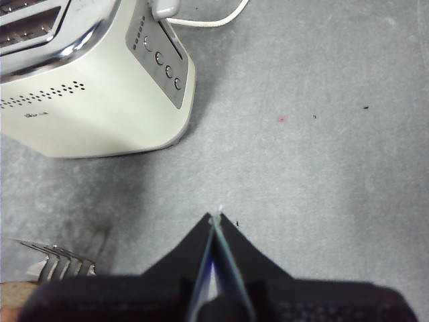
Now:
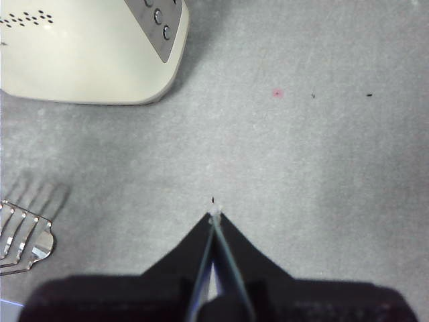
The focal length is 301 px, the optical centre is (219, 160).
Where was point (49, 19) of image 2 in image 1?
[82, 86]
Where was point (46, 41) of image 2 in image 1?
[80, 105]
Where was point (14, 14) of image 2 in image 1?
[53, 86]
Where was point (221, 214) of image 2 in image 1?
on the gripper
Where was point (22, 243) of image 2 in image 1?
hidden
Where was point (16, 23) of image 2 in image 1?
[55, 94]
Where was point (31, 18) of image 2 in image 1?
[66, 88]
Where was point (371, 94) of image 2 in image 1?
[367, 107]
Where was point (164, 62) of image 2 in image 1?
[178, 108]
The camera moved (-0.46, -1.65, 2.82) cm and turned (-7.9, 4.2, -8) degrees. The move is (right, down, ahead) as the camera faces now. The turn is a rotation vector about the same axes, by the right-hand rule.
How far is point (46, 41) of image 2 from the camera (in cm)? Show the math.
Match in image 1: (80, 105)
Lens distortion: small
With the camera's turn undone = (80, 105) rotated by (7.9, -4.2, 8) degrees = (59, 36)
Shift in x = 59 - 46 = 13 px
Pixels from centre = 59 - 219 = -160 px
Depth = (focal length * move right - pixels from centre * move ahead) / shift = (301 * (-0.46) - (-160) * 2.82) / 13 = (-138.46 - (-451.2)) / 13 = 312.74 / 13 = 24.1 cm
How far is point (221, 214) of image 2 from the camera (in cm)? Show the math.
Match in image 1: it moves with the camera, so can't triangulate
Depth by eye ≈ 12.5 cm
